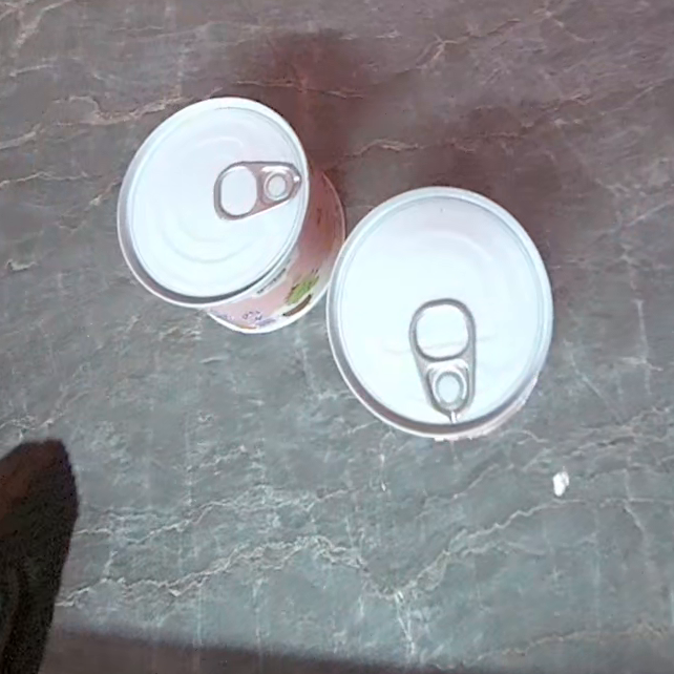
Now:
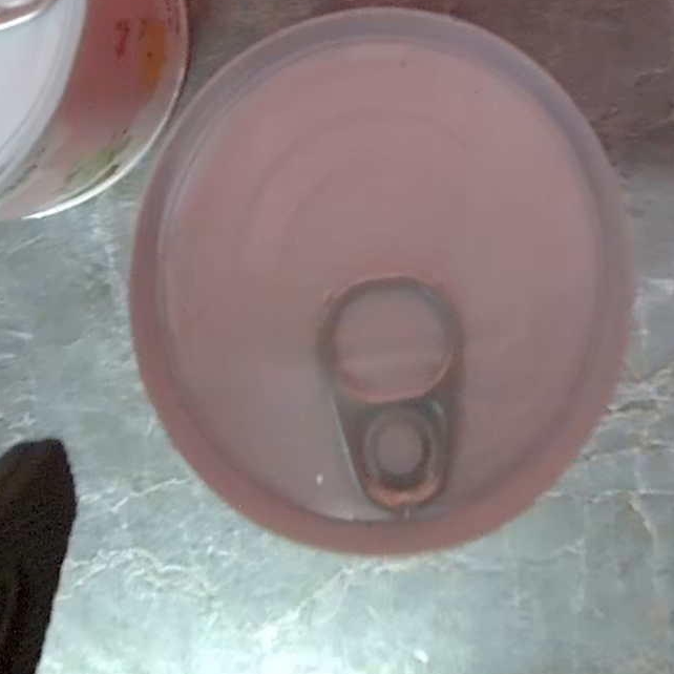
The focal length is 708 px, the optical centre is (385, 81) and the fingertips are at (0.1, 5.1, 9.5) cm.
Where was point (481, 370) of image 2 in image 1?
[486, 346]
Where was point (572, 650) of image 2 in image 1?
[596, 614]
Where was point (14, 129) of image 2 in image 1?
[277, 251]
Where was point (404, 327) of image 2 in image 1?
[447, 323]
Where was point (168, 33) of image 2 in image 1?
[336, 223]
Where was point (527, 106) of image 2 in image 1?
[499, 227]
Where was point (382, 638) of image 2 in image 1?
[470, 601]
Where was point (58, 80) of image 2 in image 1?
[297, 228]
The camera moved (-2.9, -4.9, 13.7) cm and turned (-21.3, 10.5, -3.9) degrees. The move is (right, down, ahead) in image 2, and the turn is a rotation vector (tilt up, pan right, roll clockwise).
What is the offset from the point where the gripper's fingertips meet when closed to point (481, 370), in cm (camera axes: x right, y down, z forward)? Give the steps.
Same point in image 1: (486, 346)
Lens distortion: small
Corrected for the turn = (486, 346) rotated by (21.3, -10.5, 3.9) degrees = (344, 71)
Shift in y = 71 - 370 = -299 px
Pixels from centre = 71 - 81 = -10 px
Depth = (focal length * move down - pixels from centre * move ahead) / shift = (708 * (-4.9) - (-10) * 13.7) / (-299) = (-3469.2 - (-137)) / (-299) = -3332.2 / (-299) = 11.1 cm
Right of the camera ~ 1.5 cm
Down from the camera ~ 4.2 cm
From the fingertips = (right, down, depth) - fingertips = (1.5, 4.2, 11.1) - (0.1, 5.1, 9.5) = (1.4, -0.9, 1.6) cm
Is that point where the fingertips would close? no
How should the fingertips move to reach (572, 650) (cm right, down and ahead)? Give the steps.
Same point in image 1: (596, 614)
Lens distortion: small
Corrected for the turn = (596, 614) rotated by (21.3, -10.5, 3.9) degrees = (415, 277)
Shift in y = 277 - 650 = -373 px
Pixels from centre = 277 - 81 = 196 px
Depth = (focal length * move down - pixels from centre * move ahead) / shift = (708 * (-4.9) - 196 * 13.7) / (-373) = (-3469.2 - 2685.2) / (-373) = -6154.4 / (-373) = 16.5 cm
Right of the camera ~ 4.4 cm
Down from the camera ~ 12.4 cm
From the fingertips = (right, down, depth) - fingertips = (4.4, 12.4, 16.5) - (0.1, 5.1, 9.5) = (4.3, 7.3, 7.0) cm
Is that point where the fingertips would close? no
